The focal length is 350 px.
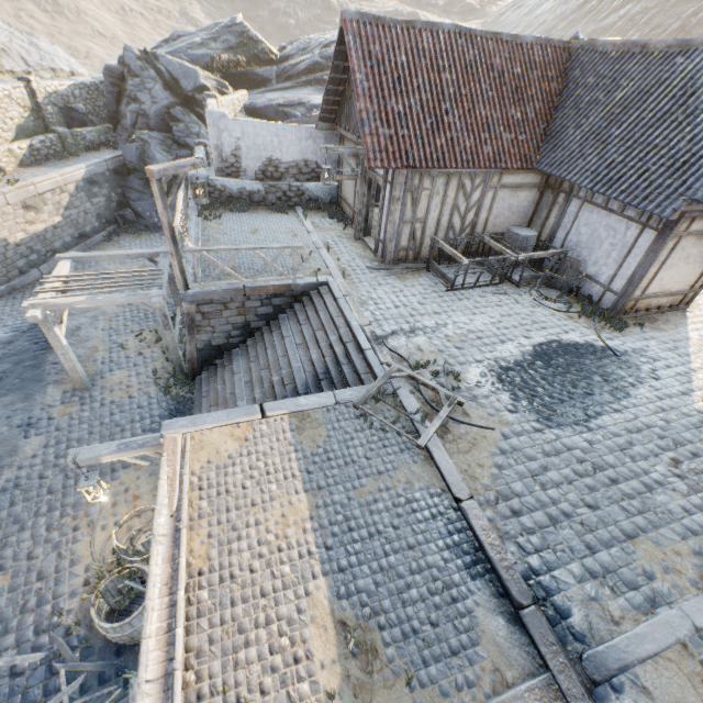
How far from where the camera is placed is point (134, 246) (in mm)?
18406

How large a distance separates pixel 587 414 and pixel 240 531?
6734 millimetres

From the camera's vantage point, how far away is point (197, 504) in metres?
5.12

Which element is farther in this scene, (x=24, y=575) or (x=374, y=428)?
(x=24, y=575)

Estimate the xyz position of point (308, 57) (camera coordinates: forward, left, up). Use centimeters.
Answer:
(2409, 297, 2014)

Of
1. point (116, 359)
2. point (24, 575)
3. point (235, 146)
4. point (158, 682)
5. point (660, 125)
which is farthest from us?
point (235, 146)

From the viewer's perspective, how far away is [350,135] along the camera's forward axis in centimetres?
1177

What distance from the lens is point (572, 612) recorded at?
4.41 m

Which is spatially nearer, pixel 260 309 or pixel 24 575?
pixel 24 575

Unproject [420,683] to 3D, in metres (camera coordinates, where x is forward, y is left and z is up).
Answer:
(3.82, -0.75, -3.61)

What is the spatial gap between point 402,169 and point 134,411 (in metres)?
10.3

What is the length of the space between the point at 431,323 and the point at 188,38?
2910 cm

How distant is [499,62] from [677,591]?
13.5 meters

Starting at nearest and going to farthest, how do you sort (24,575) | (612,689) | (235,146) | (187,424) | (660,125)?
(612,689), (187,424), (24,575), (660,125), (235,146)

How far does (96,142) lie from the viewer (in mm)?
20469

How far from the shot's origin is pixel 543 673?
3924 millimetres

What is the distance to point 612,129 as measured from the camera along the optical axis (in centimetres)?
938

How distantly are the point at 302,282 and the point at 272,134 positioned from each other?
758 centimetres

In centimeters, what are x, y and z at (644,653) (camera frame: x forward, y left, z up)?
(414, -345, -355)

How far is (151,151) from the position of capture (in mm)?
18719

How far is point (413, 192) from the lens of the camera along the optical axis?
10086mm

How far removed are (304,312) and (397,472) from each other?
19.5ft

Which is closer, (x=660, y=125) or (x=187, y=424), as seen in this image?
(x=187, y=424)
